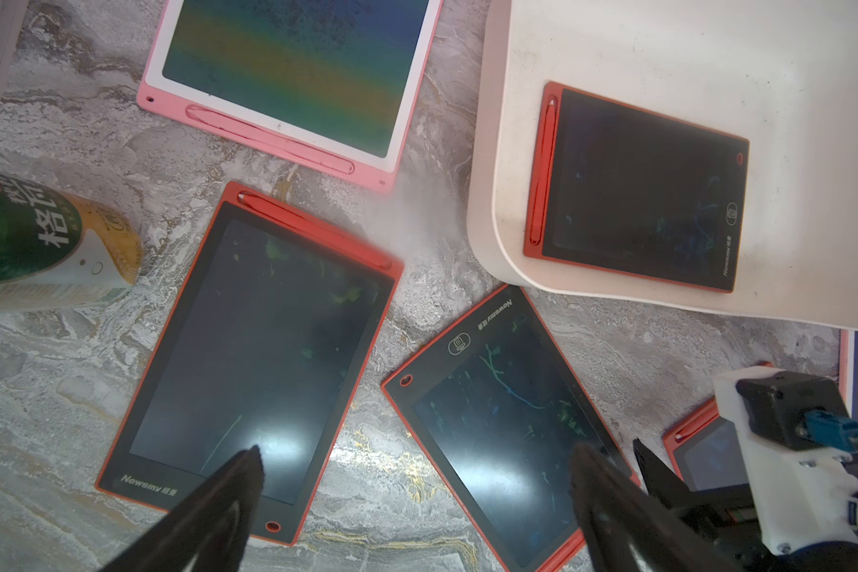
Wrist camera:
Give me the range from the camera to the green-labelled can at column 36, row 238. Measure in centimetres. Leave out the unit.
14.8

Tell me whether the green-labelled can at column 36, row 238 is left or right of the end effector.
left

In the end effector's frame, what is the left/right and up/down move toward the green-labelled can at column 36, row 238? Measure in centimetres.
left 17.5, up 3.8

